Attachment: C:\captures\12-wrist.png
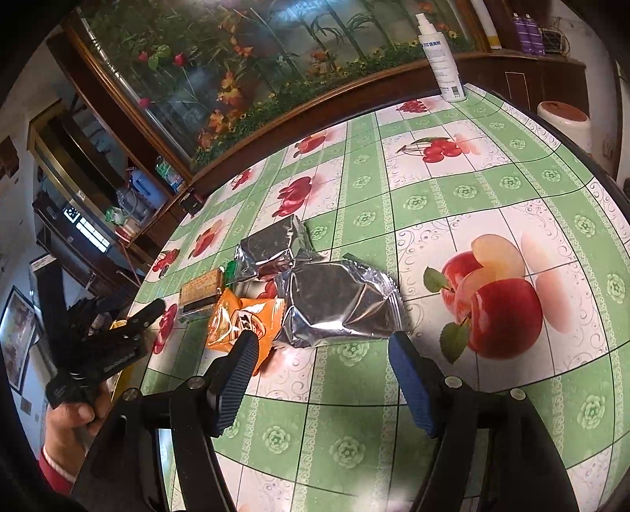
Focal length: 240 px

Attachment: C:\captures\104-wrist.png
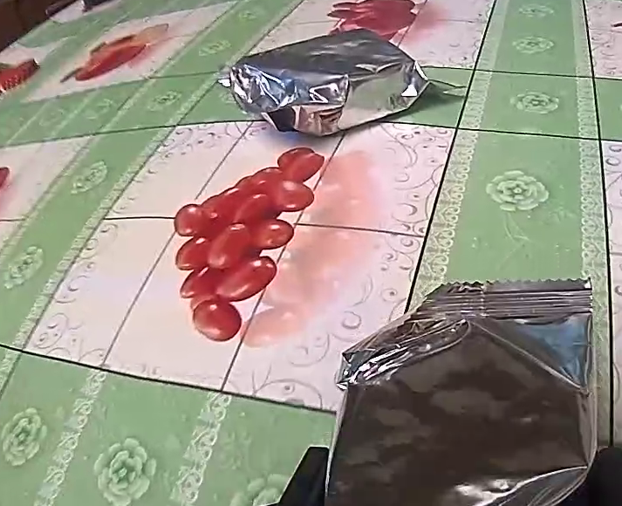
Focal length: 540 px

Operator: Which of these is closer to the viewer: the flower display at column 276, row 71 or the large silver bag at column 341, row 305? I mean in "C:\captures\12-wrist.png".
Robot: The large silver bag.
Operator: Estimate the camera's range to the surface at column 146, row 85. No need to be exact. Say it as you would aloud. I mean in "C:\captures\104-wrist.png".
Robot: Thirty-two centimetres.
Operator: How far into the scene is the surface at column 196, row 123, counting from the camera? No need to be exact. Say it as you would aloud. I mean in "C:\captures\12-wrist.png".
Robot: One hundred six centimetres.
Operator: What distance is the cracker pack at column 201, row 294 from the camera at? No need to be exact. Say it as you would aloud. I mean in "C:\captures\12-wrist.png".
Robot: Twenty-five centimetres.
